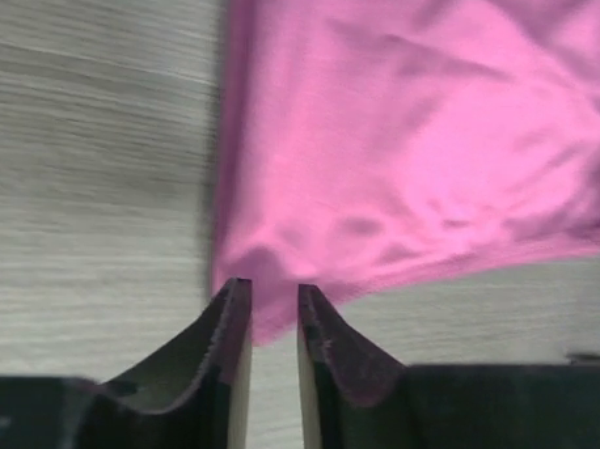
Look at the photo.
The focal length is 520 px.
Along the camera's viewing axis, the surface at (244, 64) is 0.156 meters out.
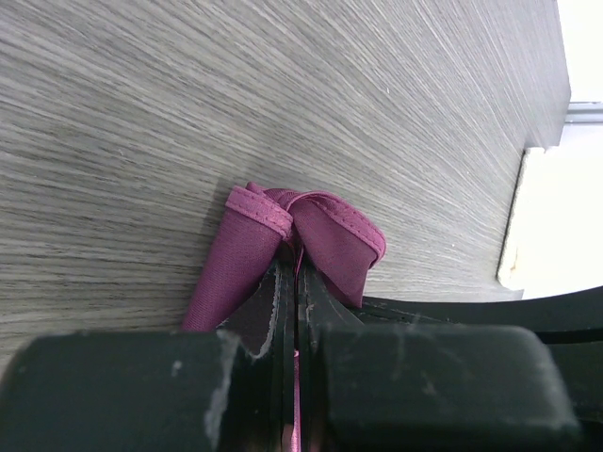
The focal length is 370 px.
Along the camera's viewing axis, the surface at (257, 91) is 0.135 meters out.
